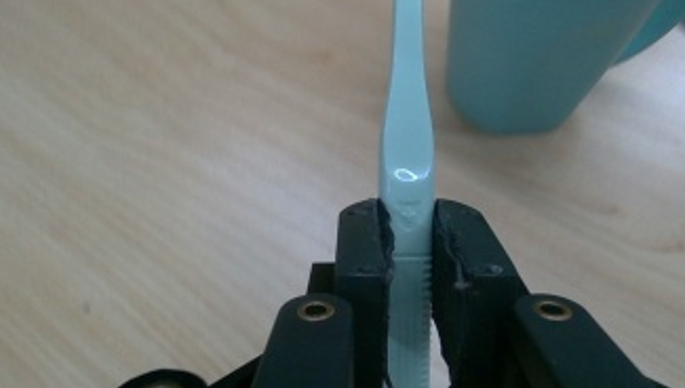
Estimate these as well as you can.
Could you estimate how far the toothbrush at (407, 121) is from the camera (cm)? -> 9.9 centimeters
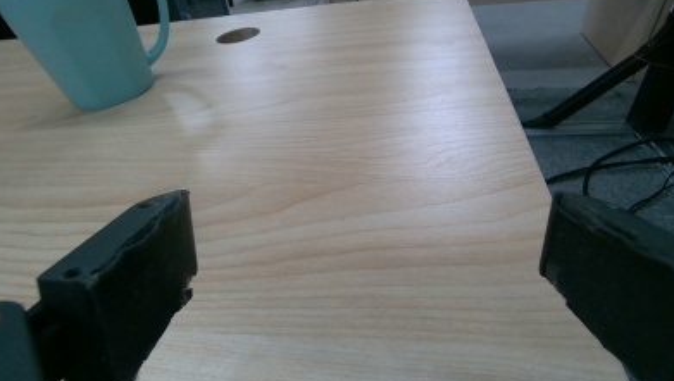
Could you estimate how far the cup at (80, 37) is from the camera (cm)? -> 27.5 centimeters
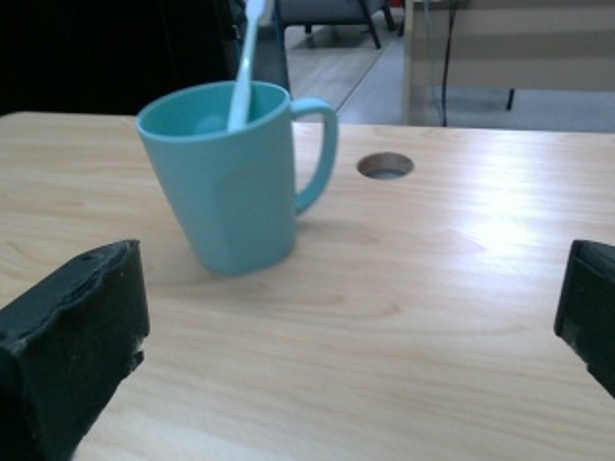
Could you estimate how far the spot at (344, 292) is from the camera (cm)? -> 25.1 centimeters
